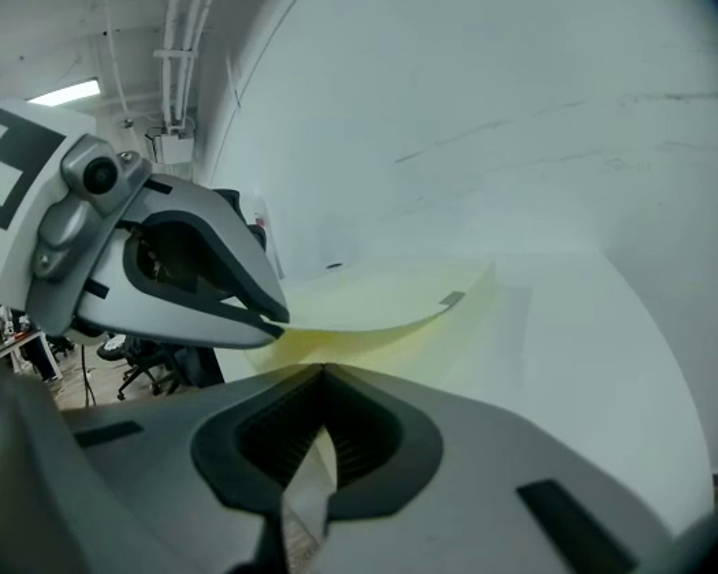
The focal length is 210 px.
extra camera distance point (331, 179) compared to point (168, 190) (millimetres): 714
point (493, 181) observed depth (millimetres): 426
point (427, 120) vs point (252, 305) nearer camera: point (252, 305)
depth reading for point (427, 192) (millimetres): 555
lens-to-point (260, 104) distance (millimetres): 925
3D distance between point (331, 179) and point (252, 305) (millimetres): 829
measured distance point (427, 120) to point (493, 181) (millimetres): 242
